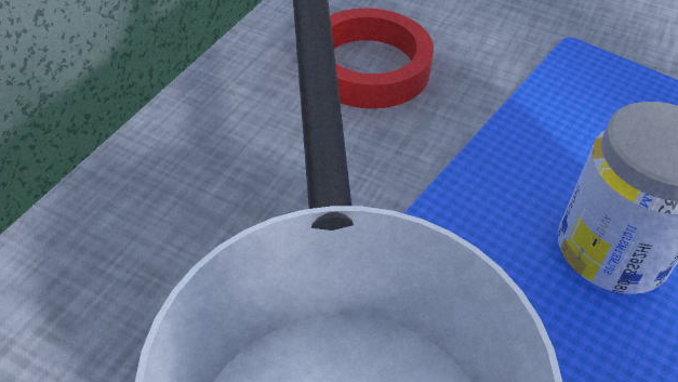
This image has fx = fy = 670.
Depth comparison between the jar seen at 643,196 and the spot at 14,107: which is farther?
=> the spot at 14,107
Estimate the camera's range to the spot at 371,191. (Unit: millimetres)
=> 467 mm
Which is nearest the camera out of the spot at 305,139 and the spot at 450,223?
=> the spot at 305,139
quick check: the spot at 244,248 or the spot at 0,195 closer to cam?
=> the spot at 244,248
